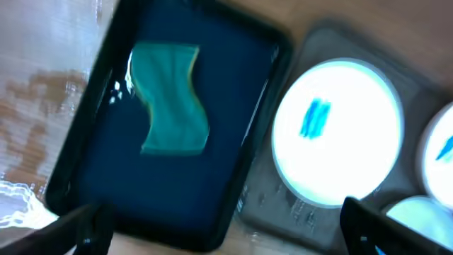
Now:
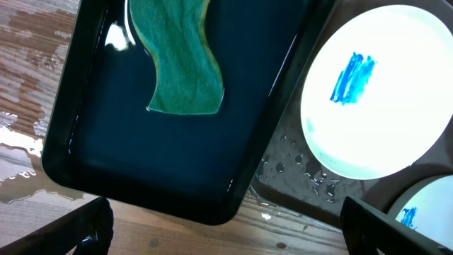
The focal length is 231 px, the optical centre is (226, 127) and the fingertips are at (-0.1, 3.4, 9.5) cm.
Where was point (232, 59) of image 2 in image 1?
[215, 104]
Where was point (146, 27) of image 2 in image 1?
[144, 81]
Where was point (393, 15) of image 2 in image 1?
[338, 67]
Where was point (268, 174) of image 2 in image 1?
[252, 204]
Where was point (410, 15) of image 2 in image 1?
[351, 67]
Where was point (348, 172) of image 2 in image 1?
[323, 200]
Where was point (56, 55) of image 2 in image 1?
[65, 104]
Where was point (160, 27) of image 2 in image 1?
[156, 80]
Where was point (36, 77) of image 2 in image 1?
[45, 123]
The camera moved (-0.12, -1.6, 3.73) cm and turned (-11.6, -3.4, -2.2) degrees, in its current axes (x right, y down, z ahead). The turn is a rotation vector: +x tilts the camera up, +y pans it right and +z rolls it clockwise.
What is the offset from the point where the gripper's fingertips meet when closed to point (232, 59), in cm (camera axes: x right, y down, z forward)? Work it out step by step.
Match in image 1: (215, 104)
Lens distortion: small
Without the rotation = (215, 104) rotated by (11.6, 3.4, 2.2) degrees = (230, 55)
Disparity in y = 55 - 59 = -4 px, too small to triangulate
Depth ≈ 22.9 cm
Right of the camera = (x - centre x) × depth / focal length = (232 - 226) × 22.9 / 231 = 0.6 cm
Down from the camera = (y - centre y) × depth / focal length = (59 - 127) × 22.9 / 231 = -6.7 cm
Offset = (right, down, depth) - fingertips = (0.6, -6.7, 22.9) - (-0.1, 3.4, 9.5) = (0.7, -10.1, 13.4) cm
Between the fingers? no
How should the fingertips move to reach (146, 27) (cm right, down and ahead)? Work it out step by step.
Match in image 1: (144, 81)
Lens distortion: small, but the point shifts too little to triangulate reliably
Depth ≈ 18.8 cm
Right of the camera = (x - centre x) × depth / focal length = (146 - 226) × 18.8 / 231 = -6.5 cm
Down from the camera = (y - centre y) × depth / focal length = (27 - 127) × 18.8 / 231 = -8.1 cm
Offset = (right, down, depth) - fingertips = (-6.5, -8.1, 18.8) - (-0.1, 3.4, 9.5) = (-6.4, -11.5, 9.3) cm
Between the fingers? no
